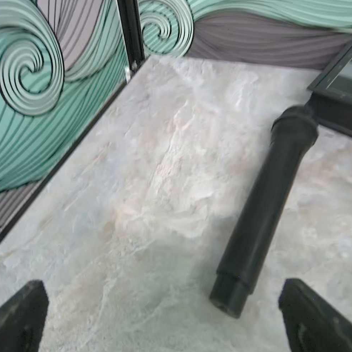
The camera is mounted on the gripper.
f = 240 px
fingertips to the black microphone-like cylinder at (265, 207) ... 15.9 centimeters
